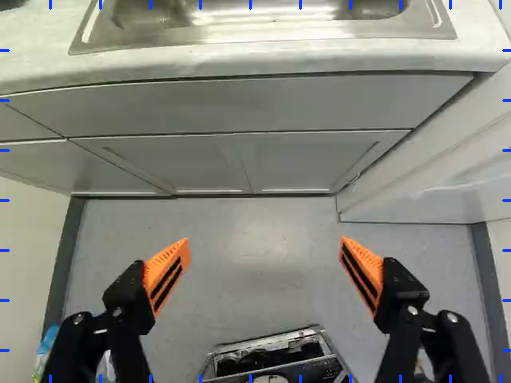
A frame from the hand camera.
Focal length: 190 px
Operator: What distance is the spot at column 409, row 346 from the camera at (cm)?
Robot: 8.8
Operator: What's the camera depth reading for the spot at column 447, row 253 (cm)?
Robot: 101.4
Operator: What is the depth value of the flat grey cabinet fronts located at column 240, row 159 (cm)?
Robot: 64.2
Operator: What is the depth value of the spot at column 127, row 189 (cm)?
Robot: 95.9
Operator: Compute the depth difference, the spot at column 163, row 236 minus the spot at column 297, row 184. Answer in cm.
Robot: 15.4
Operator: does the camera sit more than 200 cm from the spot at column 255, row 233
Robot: No.
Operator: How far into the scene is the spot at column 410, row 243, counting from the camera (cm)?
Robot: 103.0
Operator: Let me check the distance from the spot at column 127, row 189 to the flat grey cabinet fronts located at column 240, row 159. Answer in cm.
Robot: 68.9
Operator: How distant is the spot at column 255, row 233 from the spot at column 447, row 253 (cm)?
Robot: 103.7
